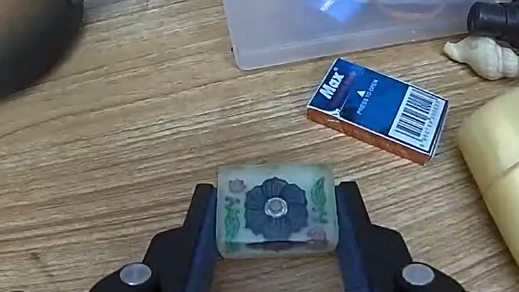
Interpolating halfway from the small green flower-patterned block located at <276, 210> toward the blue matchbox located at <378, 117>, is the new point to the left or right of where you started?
right
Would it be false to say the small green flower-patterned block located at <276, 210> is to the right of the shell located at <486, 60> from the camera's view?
yes
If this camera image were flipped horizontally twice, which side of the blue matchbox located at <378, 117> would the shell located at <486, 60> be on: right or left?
right
